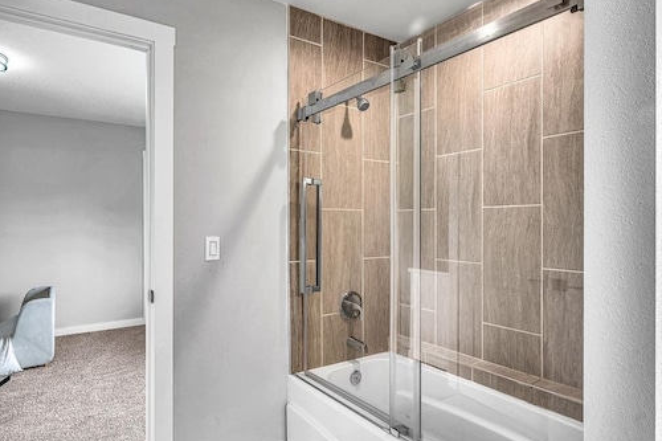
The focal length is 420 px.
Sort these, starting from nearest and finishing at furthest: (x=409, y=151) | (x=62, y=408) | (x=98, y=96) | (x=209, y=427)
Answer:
(x=409, y=151), (x=209, y=427), (x=62, y=408), (x=98, y=96)

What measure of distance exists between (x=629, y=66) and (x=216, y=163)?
1660 millimetres

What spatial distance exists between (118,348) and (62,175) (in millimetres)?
2140

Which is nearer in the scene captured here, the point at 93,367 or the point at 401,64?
the point at 401,64

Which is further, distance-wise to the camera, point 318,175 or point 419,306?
point 318,175

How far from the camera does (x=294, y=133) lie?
233 centimetres

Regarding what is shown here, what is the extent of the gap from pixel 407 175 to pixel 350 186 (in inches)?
16.3

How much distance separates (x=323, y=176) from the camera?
2.22m

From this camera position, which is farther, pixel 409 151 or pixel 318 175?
pixel 318 175

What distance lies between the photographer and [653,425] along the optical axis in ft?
2.75

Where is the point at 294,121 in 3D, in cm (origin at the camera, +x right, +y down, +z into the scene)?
(-20, -54, 233)

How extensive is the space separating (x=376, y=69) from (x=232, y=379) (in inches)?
64.3

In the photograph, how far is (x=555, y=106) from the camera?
5.69 feet

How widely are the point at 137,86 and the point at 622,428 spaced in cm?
420

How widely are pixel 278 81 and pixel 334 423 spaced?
174 cm

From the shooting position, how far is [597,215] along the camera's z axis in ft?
3.09

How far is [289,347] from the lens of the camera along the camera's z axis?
2311mm

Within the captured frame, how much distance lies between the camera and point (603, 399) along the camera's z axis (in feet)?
3.00

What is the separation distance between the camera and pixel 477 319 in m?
1.81

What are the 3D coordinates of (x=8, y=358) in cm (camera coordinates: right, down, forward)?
(-269, 115, 341)

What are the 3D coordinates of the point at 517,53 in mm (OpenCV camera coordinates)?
(736, -661, 1732)

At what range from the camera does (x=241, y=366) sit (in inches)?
84.1

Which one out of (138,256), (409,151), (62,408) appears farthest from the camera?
(138,256)
